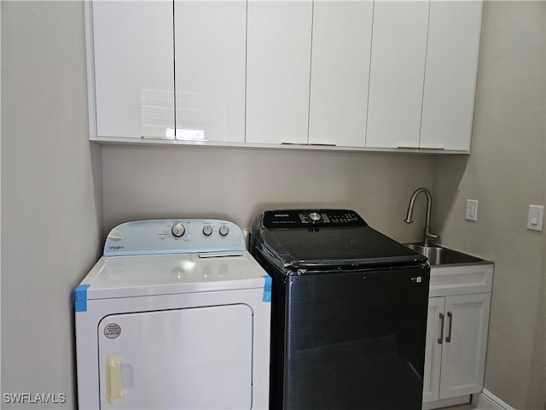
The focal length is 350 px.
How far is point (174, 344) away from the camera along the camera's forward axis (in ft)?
4.32

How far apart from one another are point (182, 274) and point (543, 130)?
185 cm

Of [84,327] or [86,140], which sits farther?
[86,140]

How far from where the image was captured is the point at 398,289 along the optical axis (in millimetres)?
1481

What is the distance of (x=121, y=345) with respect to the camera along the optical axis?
1.27m

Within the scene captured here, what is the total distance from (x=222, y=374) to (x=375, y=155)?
5.32 ft

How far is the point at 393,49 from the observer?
1.89 metres

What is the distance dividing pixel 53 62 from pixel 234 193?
1157mm

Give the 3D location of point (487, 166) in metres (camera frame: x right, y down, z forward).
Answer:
(1.24, -0.22, 2.04)

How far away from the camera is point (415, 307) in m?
1.52

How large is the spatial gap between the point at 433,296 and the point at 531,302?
459 millimetres

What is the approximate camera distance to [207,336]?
53.2 inches

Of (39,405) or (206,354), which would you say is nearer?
(39,405)

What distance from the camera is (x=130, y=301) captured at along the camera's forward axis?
1.27 m

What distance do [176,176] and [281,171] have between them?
0.62 metres

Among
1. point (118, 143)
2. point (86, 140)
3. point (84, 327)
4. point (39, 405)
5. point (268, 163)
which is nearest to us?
point (39, 405)

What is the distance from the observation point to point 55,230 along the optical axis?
107 cm

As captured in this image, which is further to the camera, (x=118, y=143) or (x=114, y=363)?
(x=118, y=143)

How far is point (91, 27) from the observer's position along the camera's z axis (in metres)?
1.49

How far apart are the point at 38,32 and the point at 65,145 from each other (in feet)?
1.19

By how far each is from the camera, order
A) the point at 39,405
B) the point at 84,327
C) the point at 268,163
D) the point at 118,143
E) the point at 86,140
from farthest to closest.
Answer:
the point at 268,163 > the point at 118,143 > the point at 86,140 > the point at 84,327 > the point at 39,405

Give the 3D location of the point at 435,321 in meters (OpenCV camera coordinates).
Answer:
(0.91, 0.65, 1.96)

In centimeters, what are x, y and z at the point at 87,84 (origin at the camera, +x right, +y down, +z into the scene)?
(-78, -50, 147)
